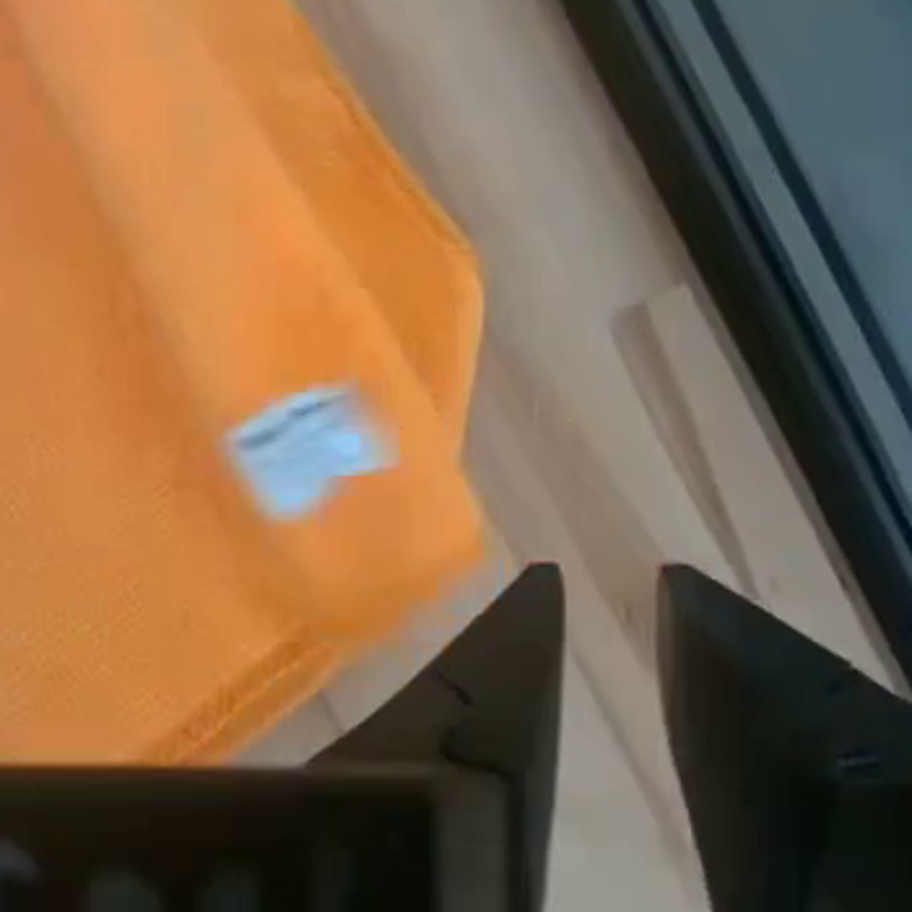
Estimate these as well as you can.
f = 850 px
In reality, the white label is 1 inch wide.
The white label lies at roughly 7 inches from the camera.
